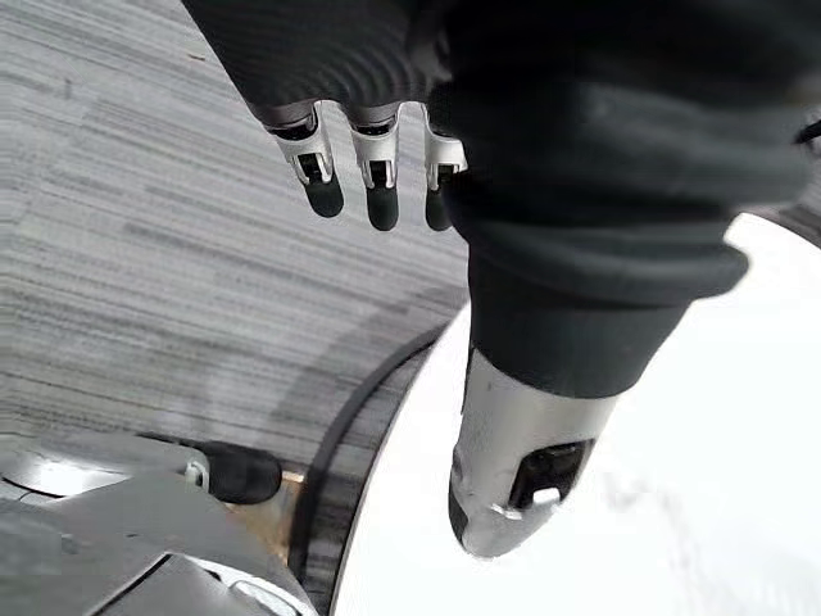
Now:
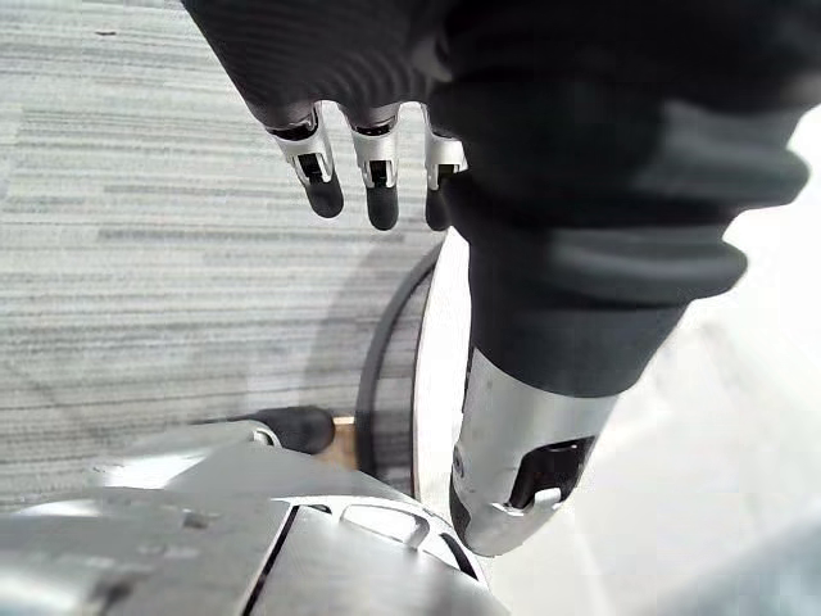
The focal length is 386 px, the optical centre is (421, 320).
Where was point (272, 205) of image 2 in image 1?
[295, 247]
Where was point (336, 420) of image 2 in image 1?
[285, 474]
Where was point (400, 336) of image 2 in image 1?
[376, 406]
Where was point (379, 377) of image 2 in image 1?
[342, 442]
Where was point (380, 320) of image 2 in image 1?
[361, 383]
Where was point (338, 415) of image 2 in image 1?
[288, 469]
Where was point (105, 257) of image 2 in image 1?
[123, 250]
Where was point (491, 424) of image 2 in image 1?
on the gripper
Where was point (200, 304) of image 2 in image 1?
[195, 319]
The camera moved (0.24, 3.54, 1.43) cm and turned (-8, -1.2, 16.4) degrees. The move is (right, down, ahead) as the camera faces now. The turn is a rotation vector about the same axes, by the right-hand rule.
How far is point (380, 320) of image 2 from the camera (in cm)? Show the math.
Match in image 1: (361, 383)
Lens distortion: small
With the camera's turn undone = (361, 383) rotated by (8, 1.2, -16.4) degrees = (382, 342)
Parallax in y = 342 - 320 = 22 px
Pixels from centre = 342 - 320 = 22 px
Depth = (focal length × move down - pixels from centre × move ahead) / parallax = (386 × 3.54 - 22 × 1.43) / 22 = (1366.44 - 31.46) / 22 = 1334.98 / 22 = 60.7 cm
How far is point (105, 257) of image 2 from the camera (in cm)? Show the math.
Match in image 1: (123, 250)
Lens distortion: small
With the camera's turn undone = (123, 250) rotated by (8, 1.2, -16.4) degrees = (115, 283)
Parallax in y = 283 - 257 = 26 px
Pixels from centre = 283 - 320 = -37 px
Depth = (focal length × move down - pixels from centre × move ahead) / parallax = (386 × 3.54 - (-37) × 1.43) / 26 = (1366.44 - (-52.91)) / 26 = 1419.35 / 26 = 54.6 cm
